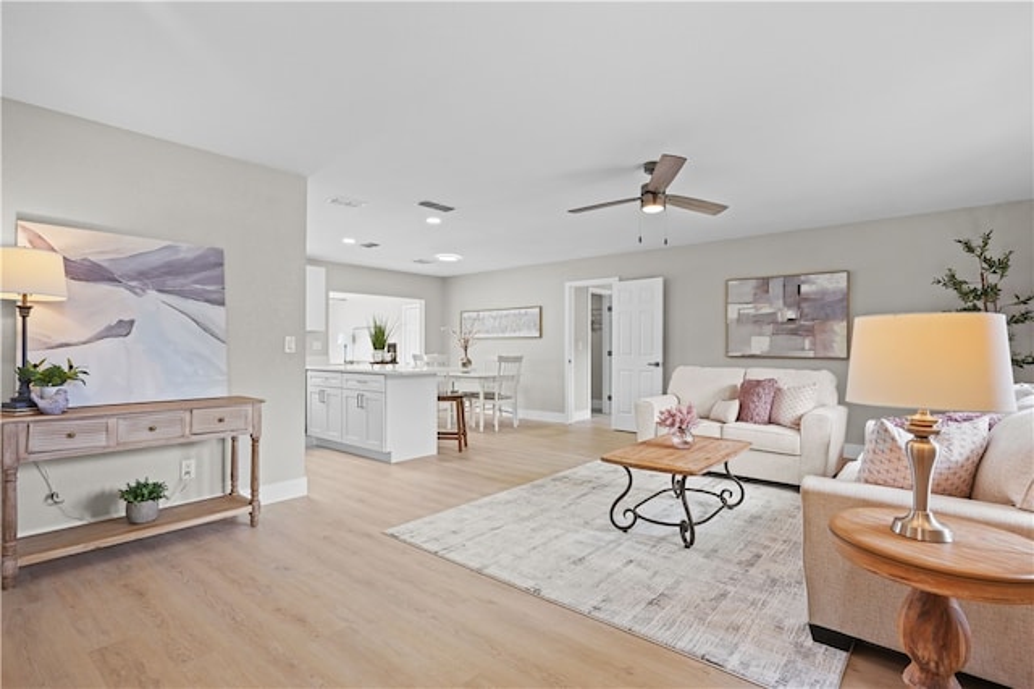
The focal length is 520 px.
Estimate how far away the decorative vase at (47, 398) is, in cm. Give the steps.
Edges: (31, 399), (68, 399)
Actual span ≈ 18.1 cm
Apparent span = 68 - 31 = 37 px
Depth = focal length · actual span / apparent span = 520 · 18.1 / 37 = 254.4 cm
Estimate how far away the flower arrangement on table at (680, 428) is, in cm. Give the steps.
Edges: (680, 404), (680, 448)
Actual span ≈ 29.1 cm
Apparent span = 448 - 404 = 44 px
Depth = focal length · actual span / apparent span = 520 · 29.1 / 44 = 343.9 cm
